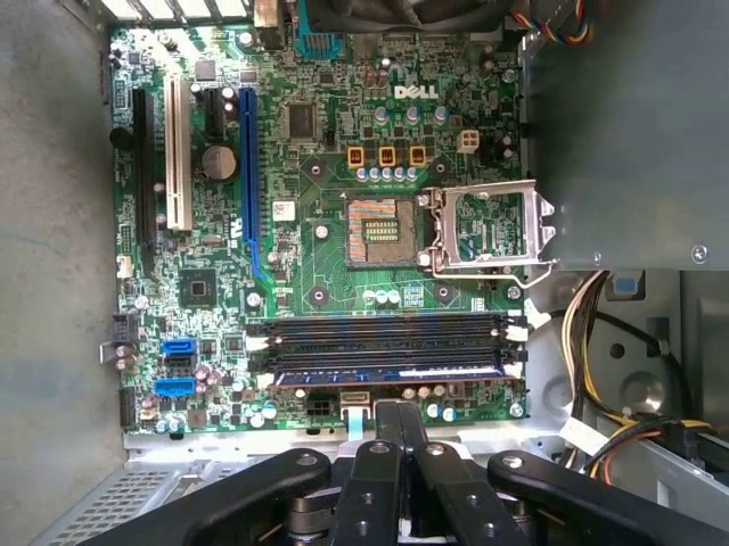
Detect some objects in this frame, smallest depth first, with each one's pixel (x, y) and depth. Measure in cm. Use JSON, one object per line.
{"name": "multicolored wire bundle", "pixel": [582, 31], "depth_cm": 21.0}
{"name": "green computer motherboard", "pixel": [273, 226], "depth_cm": 27.0}
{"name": "multicolored wire bundle", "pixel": [580, 316], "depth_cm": 27.3}

